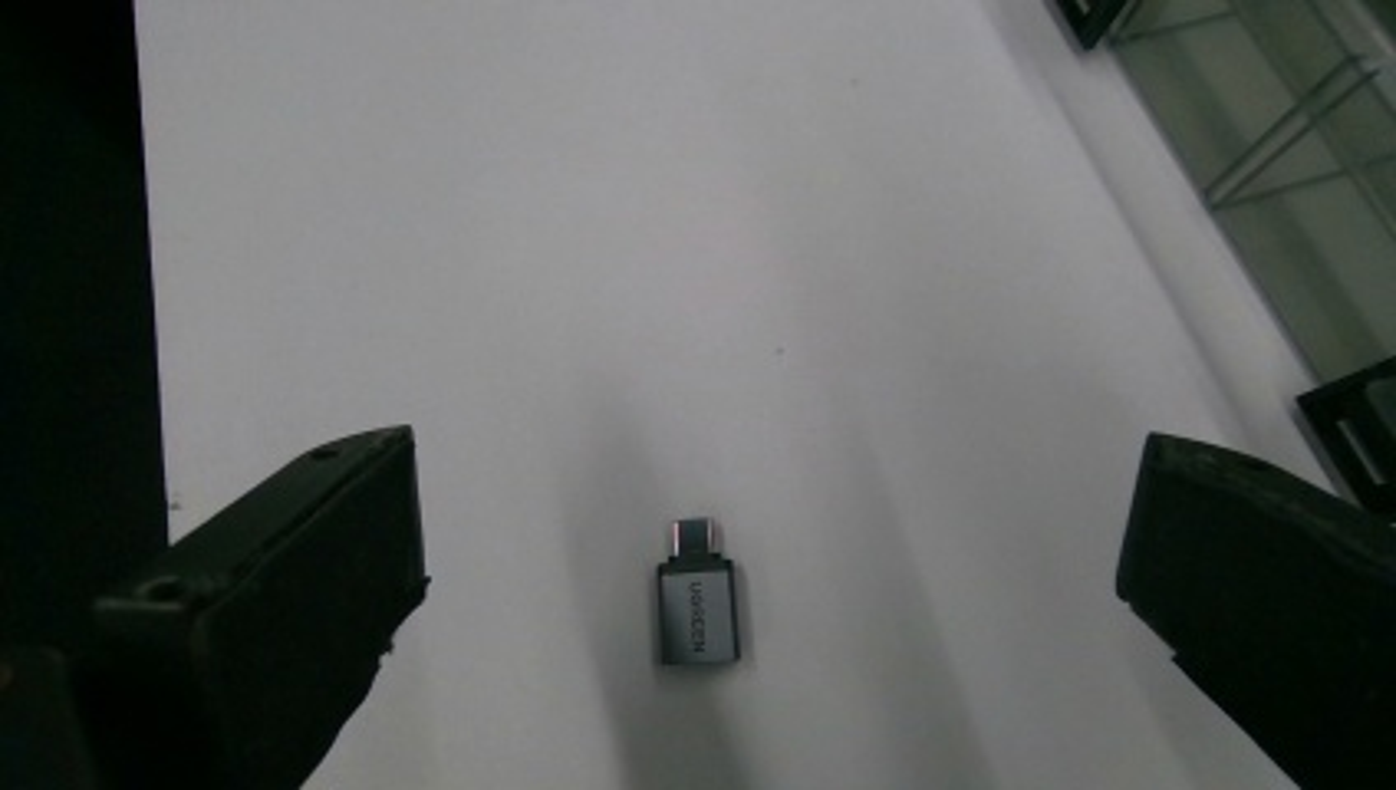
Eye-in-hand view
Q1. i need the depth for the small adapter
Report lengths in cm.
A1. Looks like 13 centimetres.

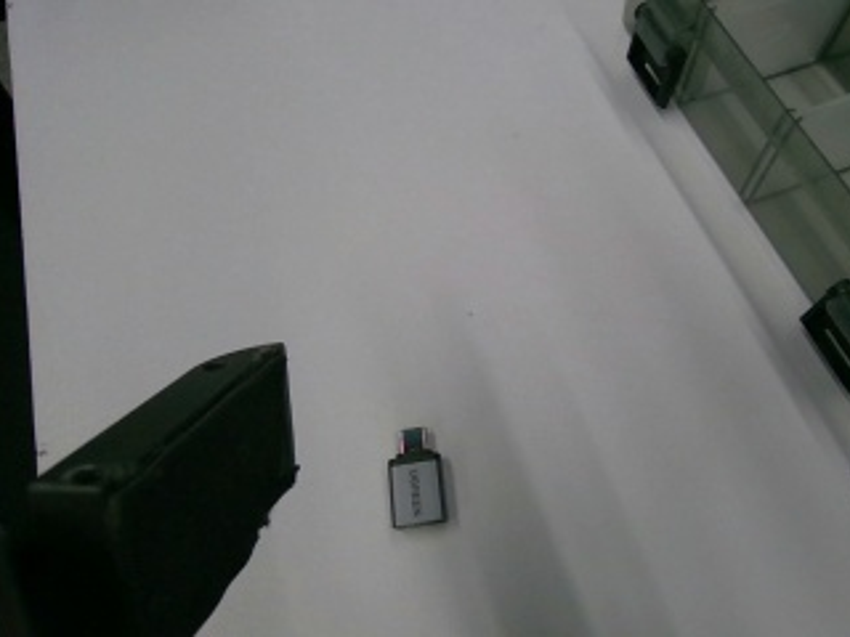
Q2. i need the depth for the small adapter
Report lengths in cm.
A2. Looks like 15 centimetres.

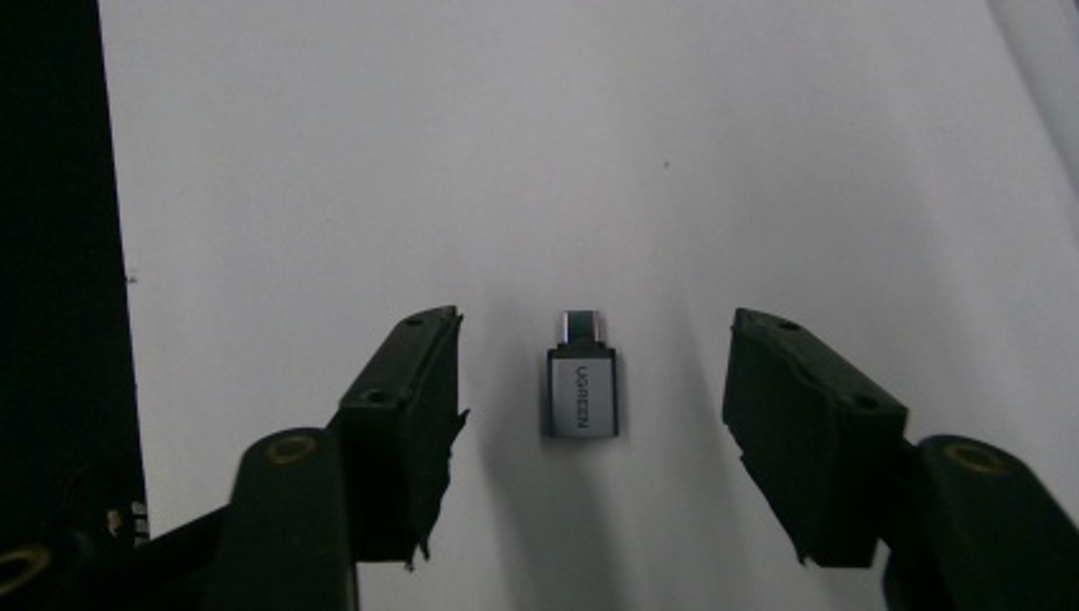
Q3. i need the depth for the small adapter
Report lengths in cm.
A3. Looks like 11 centimetres.

